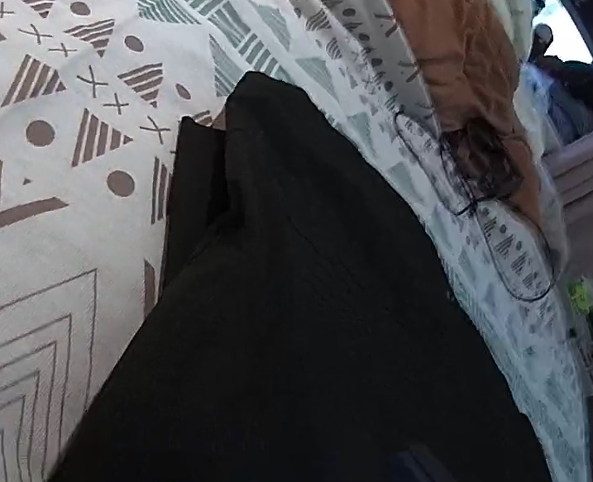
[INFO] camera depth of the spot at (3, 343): 5.8 inches
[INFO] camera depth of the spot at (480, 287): 27.5 inches
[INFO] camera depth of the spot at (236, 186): 10.1 inches
